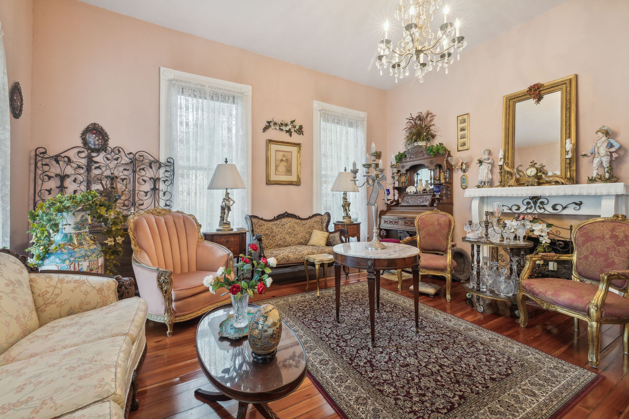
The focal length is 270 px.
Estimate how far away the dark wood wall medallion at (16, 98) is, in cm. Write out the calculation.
Endpoints: (15, 81), (17, 118)
True size ≈ 35.2 cm
Apparent size = √((17 − 15)² + (118 − 81)²) = 37 px
Distance from the camera = focal length × true size ÷ apparent size = 270 × 35.2 ÷ 37 = 256.9 cm
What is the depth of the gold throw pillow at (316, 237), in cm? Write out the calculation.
Endpoints: (310, 236), (327, 240)
True size ≈ 27.6 cm
Apparent size = √((327 − 310)² + (240 − 236)²) = 17 px
Distance from the camera = focal length × true size ÷ apparent size = 270 × 27.6 ÷ 17 = 438.4 cm
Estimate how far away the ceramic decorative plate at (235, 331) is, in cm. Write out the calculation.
Endpoints: (218, 335), (254, 313)
True size ≈ 23.3 cm
Apparent size = √((254 − 218)² + (335 − 313)²) = 42 px
Distance from the camera = focal length × true size ÷ apparent size = 270 × 23.3 ÷ 42 = 149.8 cm
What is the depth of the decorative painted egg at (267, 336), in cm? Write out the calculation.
Endpoints: (269, 303), (260, 362)
True size ≈ 27.3 cm
Apparent size = √((269 − 260)² + (362 − 303)²) = 60 px
Distance from the camera = focal length × true size ÷ apparent size = 270 × 27.3 ÷ 60 = 122.8 cm
